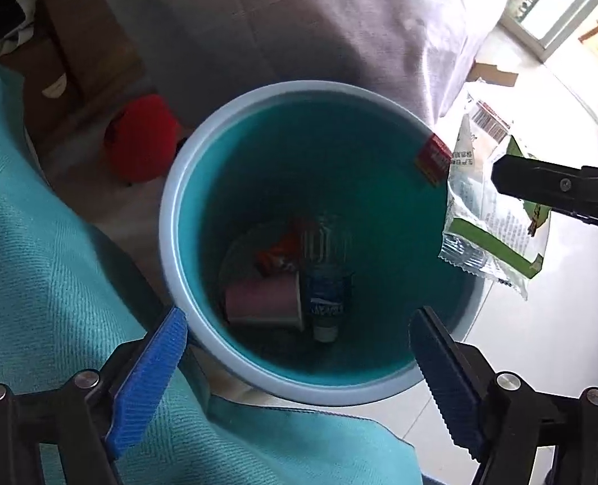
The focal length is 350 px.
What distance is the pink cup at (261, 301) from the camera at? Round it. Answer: 38 centimeters
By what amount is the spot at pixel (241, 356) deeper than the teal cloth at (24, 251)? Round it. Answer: 6 centimeters
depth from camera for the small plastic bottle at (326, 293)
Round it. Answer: 39 centimeters
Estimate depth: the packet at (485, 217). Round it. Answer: 14 centimeters
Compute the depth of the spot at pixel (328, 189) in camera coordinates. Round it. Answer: 38 centimeters
